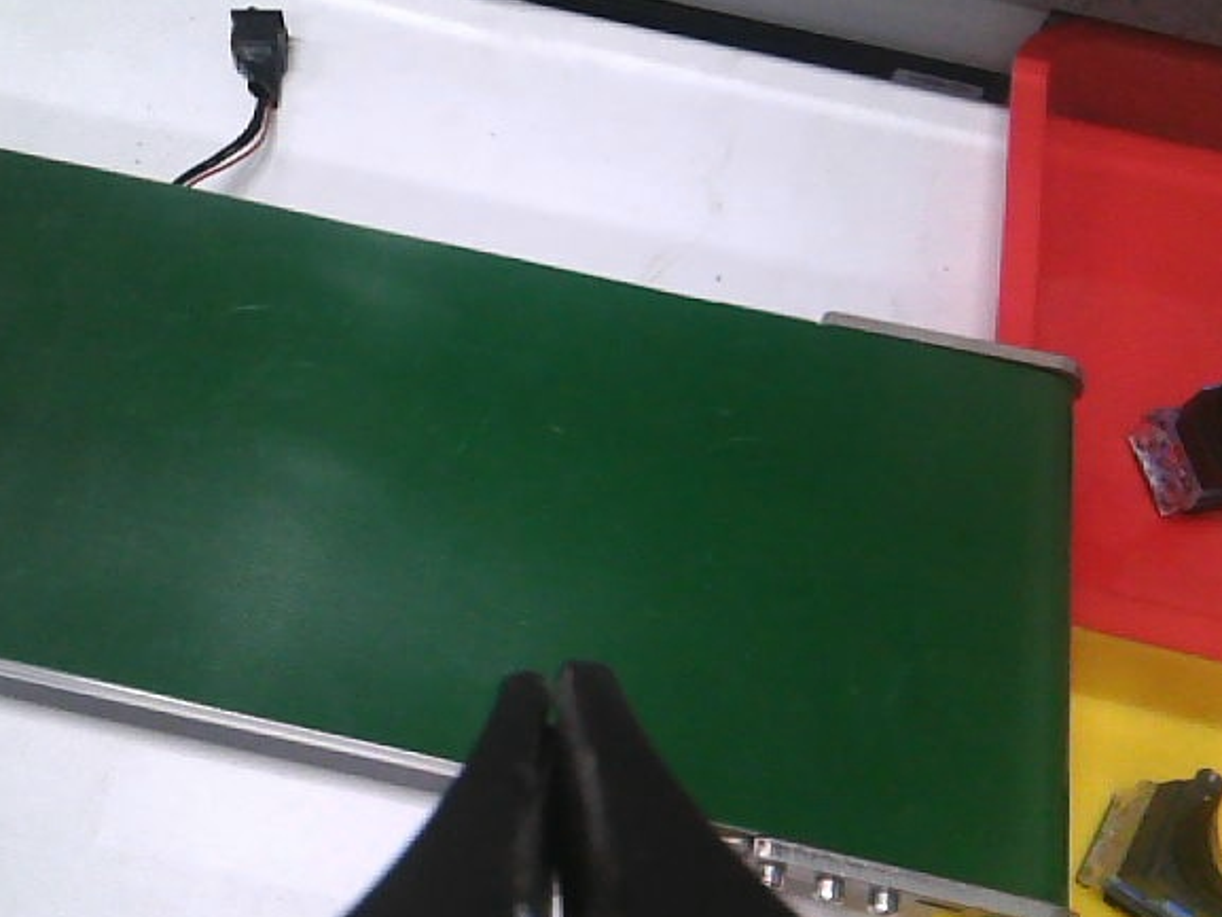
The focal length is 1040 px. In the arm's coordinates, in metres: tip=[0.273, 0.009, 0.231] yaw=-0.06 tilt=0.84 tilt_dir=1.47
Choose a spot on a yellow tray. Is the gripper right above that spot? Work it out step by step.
Yellow tray: at (1155, 712)
Going straight down, the gripper lands at: (552, 893)
Offset right in the picture ≈ 0.194 m
Offset up in the picture ≈ 0.060 m
Picture right, in the arm's axes = (cos(yaw), sin(yaw)) = (cos(-0.06), sin(-0.06)) = (0.998, -0.060)
Picture up, in the arm's axes = (-sin(yaw), cos(yaw)) = (0.060, 0.998)
Move = offset right × picture right + offset up × picture up = 0.194 × (0.998, -0.060) + 0.060 × (0.060, 0.998) = (0.197, 0.048) m
Goal = tip + move = (0.273, 0.009) + (0.197, 0.048) = (0.470, 0.057) m
Distance to move = √(0.197² + 0.048²) = 0.203 m
Lined up (within 0.02 m)? 0.203 ≥ 0.02, so no
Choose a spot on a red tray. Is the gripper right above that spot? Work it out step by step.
Red tray: at (1121, 189)
Going straight down, the gripper lands at: (552, 893)
Offset right in the picture ≈ 0.233 m
Offset up in the picture ≈ 0.268 m
Picture right, in the arm's axes = (cos(yaw), sin(yaw)) = (cos(-0.06), sin(-0.06)) = (0.998, -0.060)
Picture up, in the arm's axes = (-sin(yaw), cos(yaw)) = (0.060, 0.998)
Move = offset right × picture right + offset up × picture up = 0.233 × (0.998, -0.060) + 0.268 × (0.060, 0.998) = (0.249, 0.253) m
Goal = tip + move = (0.273, 0.009) + (0.249, 0.253) = (0.522, 0.262) m
Distance to move = √(0.249² + 0.253²) = 0.355 m
Lined up (within 0.02 m)? 0.355 ≥ 0.02, so no
